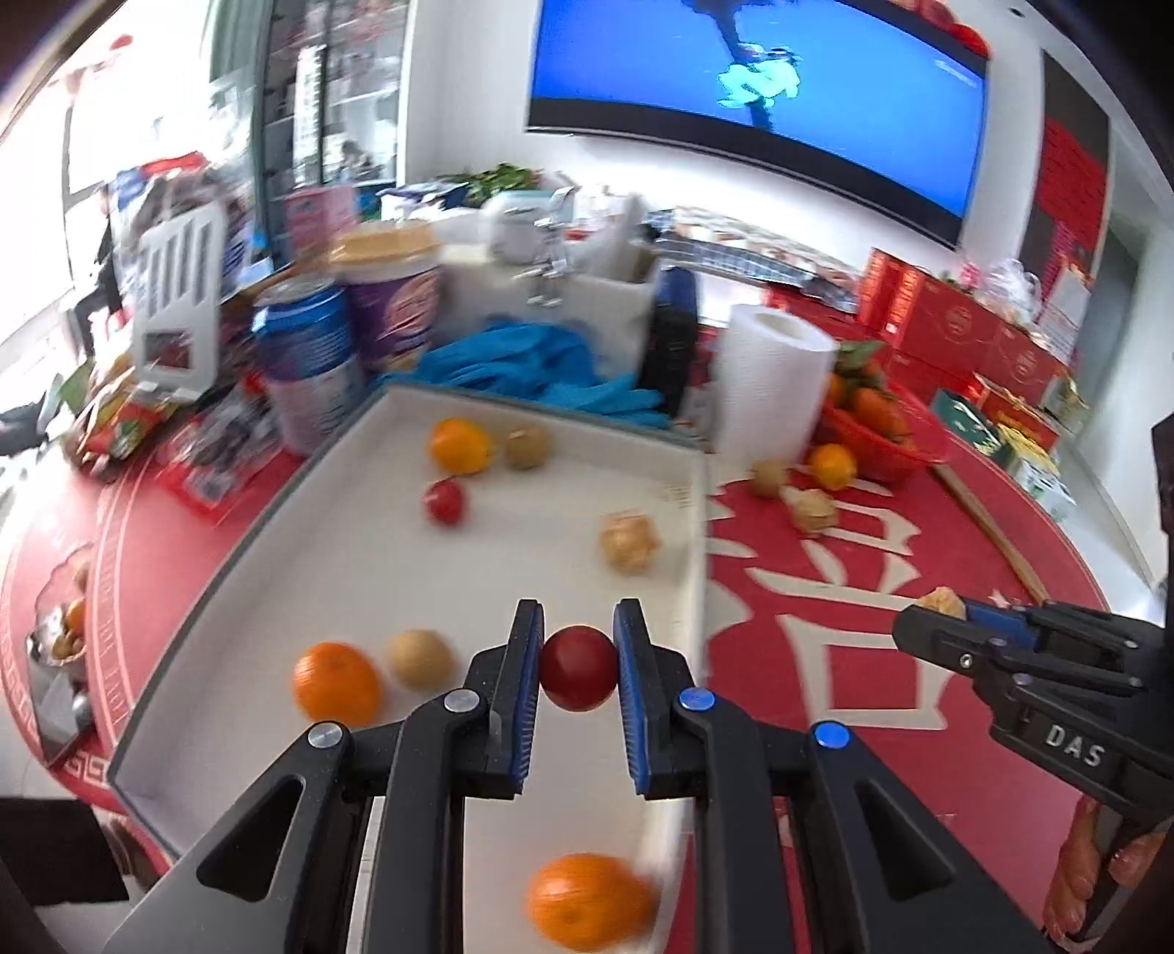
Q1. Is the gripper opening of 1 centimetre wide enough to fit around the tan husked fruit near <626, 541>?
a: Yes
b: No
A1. b

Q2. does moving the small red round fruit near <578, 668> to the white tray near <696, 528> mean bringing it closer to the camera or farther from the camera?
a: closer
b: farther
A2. b

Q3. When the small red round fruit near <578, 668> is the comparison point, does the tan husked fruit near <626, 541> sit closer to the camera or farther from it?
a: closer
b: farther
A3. b

